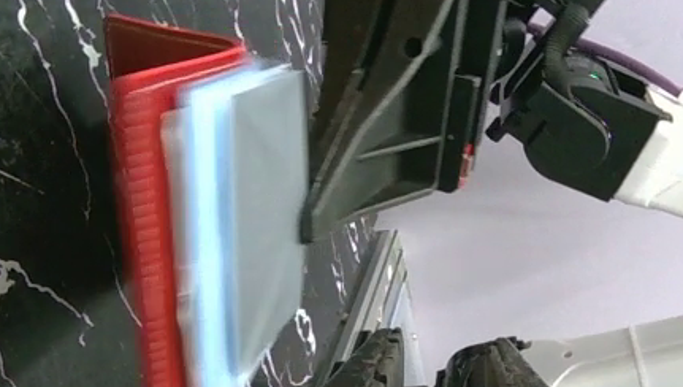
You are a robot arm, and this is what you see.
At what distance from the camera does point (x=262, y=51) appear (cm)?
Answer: 48
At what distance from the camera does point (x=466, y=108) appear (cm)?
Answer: 29
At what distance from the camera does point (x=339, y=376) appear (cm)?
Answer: 11
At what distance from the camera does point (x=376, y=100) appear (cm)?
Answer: 26
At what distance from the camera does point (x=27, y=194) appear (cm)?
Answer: 25
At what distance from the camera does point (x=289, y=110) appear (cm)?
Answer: 22
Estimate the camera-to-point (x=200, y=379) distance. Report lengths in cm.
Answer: 19
